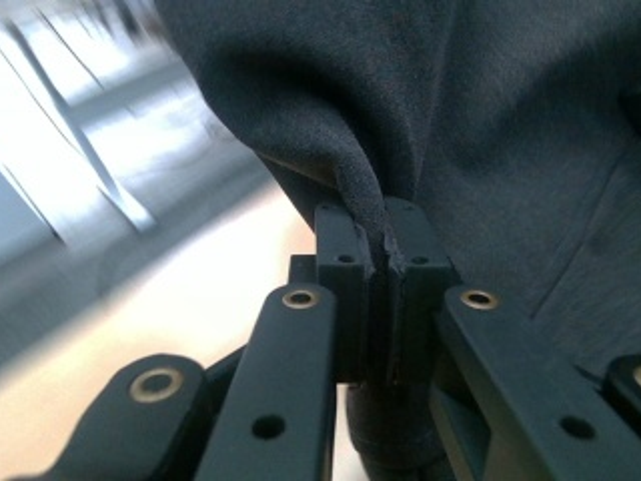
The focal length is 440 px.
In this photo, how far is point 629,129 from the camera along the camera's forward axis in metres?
0.18

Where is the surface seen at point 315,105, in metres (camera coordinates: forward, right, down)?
(0.106, -0.001, -0.033)

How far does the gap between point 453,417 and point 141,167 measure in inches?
82.05

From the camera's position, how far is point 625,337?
0.15 metres

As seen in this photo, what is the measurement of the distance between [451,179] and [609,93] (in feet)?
0.26

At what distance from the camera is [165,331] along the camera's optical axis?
36.5cm

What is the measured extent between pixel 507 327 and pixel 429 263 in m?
0.02

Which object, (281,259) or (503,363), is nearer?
(503,363)

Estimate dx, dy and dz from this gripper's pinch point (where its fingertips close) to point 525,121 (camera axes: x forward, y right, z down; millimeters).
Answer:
(56, 66, -49)

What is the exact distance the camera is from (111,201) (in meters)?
1.77

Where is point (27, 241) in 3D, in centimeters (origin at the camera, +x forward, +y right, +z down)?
(159.1, -105.3, 0.4)

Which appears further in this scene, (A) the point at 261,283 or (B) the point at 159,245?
(B) the point at 159,245

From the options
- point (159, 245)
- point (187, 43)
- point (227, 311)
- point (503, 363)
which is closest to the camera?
point (503, 363)

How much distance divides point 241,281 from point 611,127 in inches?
11.78

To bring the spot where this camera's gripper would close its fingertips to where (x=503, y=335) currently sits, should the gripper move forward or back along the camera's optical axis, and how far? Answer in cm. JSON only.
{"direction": "back", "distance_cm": 4.6}

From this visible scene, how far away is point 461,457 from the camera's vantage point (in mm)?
65

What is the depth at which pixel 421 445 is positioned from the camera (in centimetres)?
10.3

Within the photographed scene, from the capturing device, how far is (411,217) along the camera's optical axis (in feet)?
0.34

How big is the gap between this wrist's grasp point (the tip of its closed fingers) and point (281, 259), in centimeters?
29.3

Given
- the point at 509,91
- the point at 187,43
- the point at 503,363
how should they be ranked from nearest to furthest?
1. the point at 503,363
2. the point at 187,43
3. the point at 509,91

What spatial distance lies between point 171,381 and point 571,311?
5.77 inches

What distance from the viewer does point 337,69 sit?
10.1 centimetres

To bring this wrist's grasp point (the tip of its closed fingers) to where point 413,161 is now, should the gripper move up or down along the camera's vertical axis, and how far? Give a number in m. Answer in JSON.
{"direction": "up", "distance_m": 0.026}

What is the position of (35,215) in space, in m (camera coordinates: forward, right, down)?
(1.584, -1.019, -0.089)

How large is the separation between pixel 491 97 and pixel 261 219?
0.32m

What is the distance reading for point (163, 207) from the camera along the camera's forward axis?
1.70 metres

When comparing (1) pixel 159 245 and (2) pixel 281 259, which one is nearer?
(2) pixel 281 259
